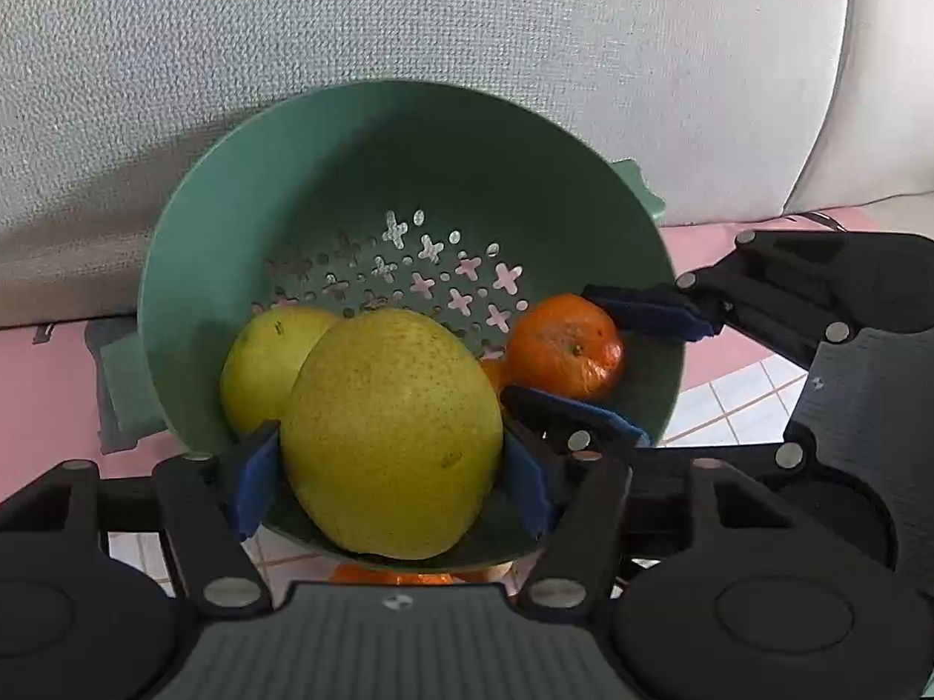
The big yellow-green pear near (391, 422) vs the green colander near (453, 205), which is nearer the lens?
The big yellow-green pear
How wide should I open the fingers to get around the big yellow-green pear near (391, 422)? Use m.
Around 0.052 m
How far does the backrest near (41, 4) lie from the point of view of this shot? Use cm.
Around 16.5 cm
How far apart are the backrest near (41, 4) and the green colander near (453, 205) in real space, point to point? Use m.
Around 0.216 m
